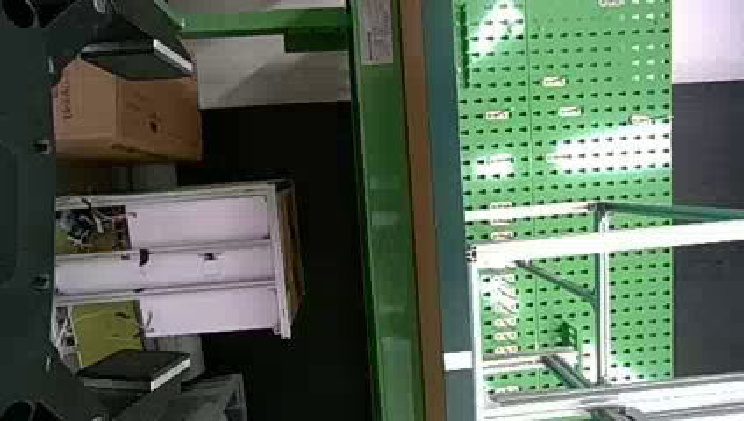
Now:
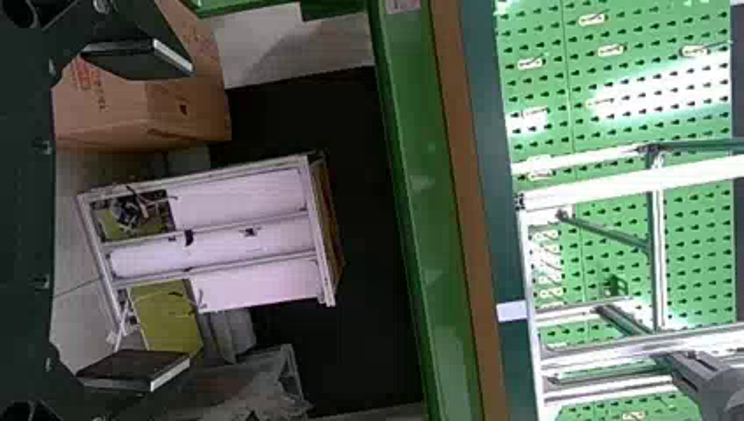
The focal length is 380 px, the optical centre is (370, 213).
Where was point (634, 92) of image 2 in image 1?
[589, 151]
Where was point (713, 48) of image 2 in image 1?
[657, 119]
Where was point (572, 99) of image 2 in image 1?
[534, 152]
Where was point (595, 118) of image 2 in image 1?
[554, 171]
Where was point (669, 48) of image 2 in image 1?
[620, 115]
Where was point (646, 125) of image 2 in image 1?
[599, 182]
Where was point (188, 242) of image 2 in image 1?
[143, 262]
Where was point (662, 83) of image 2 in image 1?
[614, 145]
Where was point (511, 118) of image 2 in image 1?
[477, 164]
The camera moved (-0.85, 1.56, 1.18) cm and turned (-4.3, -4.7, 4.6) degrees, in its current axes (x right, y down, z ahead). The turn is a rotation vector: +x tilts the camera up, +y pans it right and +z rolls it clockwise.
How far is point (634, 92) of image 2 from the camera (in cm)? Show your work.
In image 1: (589, 151)
Lens distortion: small
With the camera's turn undone = (589, 151) rotated by (4.3, 4.7, -4.6) degrees = (630, 97)
Disparity in y = 97 - 92 = 5 px, too small to triangulate
Estimated depth ≈ 117.8 cm
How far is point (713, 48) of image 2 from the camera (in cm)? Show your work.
In image 1: (657, 119)
Lens distortion: small
With the camera's turn undone = (657, 119) rotated by (4.3, 4.7, -4.6) degrees = (707, 54)
Disparity in x = 707 - 713 = -6 px, too small to triangulate
Estimated depth ≈ 115.6 cm
